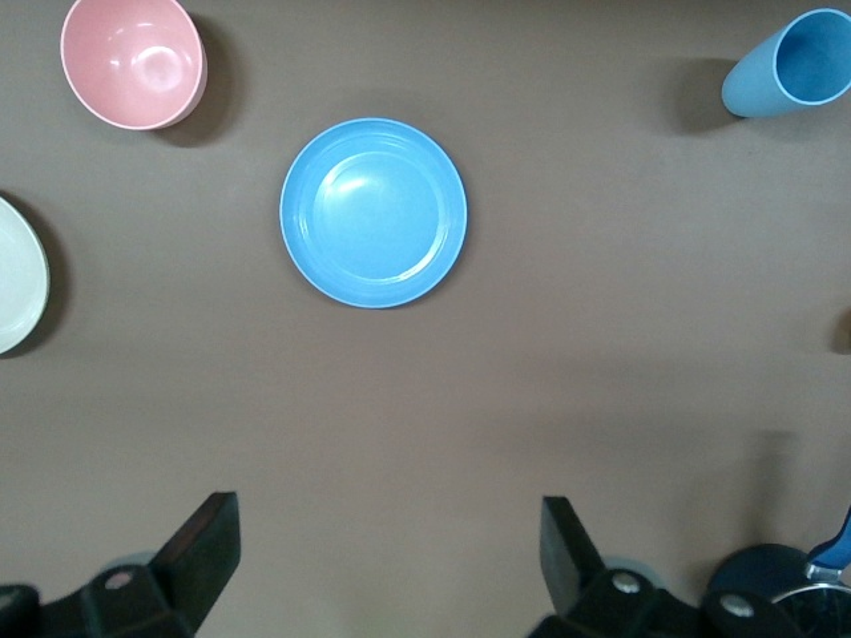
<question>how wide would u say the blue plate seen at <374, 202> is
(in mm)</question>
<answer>Approx. 198 millimetres</answer>
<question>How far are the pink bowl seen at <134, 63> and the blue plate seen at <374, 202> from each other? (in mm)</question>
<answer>Approx. 284 millimetres</answer>
